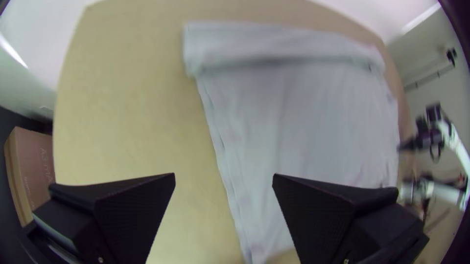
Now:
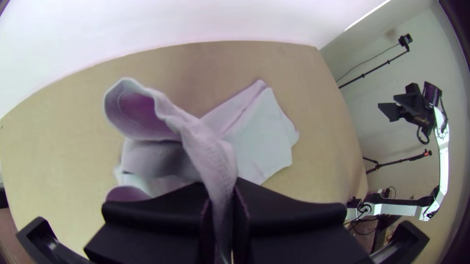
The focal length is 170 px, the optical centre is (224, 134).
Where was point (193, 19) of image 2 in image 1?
out of view
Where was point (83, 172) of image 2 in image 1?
[201, 40]
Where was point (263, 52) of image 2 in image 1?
[345, 25]
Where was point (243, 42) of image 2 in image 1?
[331, 13]
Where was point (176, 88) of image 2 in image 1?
[291, 18]
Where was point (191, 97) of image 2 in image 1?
[302, 27]
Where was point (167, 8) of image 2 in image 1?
out of view
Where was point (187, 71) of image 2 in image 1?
[297, 12]
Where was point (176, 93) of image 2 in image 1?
[292, 20]
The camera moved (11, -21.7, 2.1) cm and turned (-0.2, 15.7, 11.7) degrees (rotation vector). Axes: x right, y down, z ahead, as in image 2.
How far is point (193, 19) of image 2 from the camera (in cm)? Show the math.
Match in image 1: out of view, so can't triangulate
Depth by eye ≈ 30.8 cm
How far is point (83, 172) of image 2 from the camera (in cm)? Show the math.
Match in image 1: (201, 40)
Lens distortion: too large to triangulate
Depth by eye ≈ 21.8 cm
